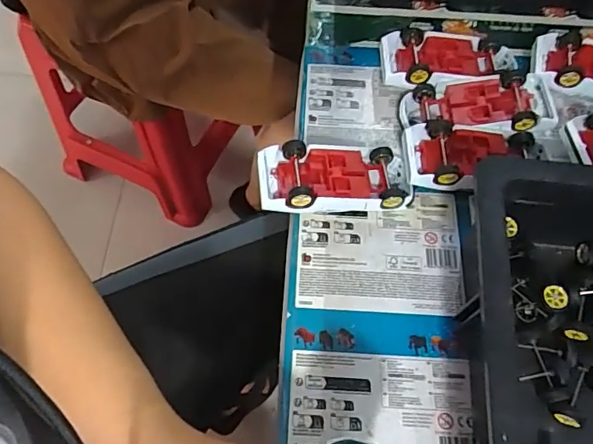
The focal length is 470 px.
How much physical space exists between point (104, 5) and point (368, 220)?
1.680 ft

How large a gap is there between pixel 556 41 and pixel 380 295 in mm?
316

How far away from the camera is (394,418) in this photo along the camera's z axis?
33.4 cm

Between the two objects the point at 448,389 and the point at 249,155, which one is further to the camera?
the point at 249,155

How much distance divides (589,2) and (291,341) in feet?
1.55

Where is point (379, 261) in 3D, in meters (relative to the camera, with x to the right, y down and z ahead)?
(0.068, 0.032, 0.386)

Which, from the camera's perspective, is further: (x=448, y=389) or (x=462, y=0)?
(x=462, y=0)

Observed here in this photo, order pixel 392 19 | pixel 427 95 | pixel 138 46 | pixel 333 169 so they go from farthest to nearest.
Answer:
pixel 138 46
pixel 392 19
pixel 427 95
pixel 333 169

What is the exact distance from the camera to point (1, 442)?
10.63 inches

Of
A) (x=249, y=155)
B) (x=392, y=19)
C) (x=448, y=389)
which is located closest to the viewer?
(x=448, y=389)

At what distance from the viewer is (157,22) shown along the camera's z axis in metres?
0.71

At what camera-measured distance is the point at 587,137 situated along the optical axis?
42.3 centimetres

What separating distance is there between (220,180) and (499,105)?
843 millimetres

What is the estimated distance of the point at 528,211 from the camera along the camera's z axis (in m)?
0.35

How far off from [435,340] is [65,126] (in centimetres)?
95.6

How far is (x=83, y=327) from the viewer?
28.9 centimetres

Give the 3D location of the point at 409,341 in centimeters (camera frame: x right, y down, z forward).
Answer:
(8.6, 9.1, 35.9)

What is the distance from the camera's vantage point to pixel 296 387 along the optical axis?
0.34 m

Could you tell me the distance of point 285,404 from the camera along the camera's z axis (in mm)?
339

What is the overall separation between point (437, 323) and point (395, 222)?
0.294 ft

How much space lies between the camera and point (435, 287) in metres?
0.38

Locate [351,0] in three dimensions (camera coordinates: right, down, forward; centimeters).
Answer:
(6.1, -24.5, 52.2)

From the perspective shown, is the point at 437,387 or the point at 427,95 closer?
the point at 437,387
